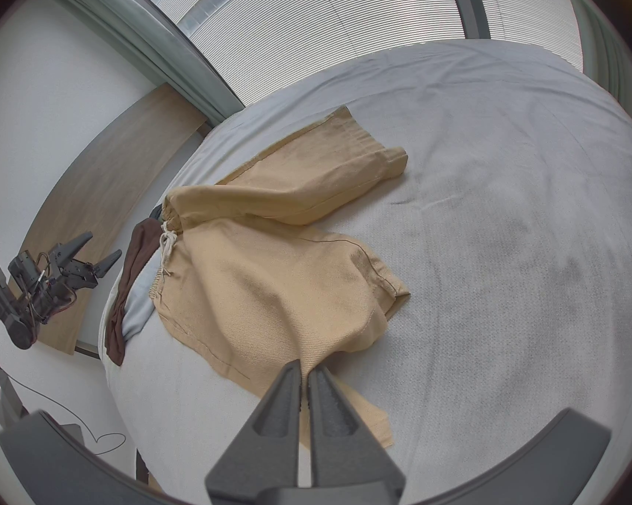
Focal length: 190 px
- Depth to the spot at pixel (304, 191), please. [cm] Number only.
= 19.1
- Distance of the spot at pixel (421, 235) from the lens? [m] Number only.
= 0.151
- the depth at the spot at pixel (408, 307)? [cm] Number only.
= 13.1
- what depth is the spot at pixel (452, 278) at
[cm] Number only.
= 12.5
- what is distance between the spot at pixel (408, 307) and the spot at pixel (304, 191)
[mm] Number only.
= 143
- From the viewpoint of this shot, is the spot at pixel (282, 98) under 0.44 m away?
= nope
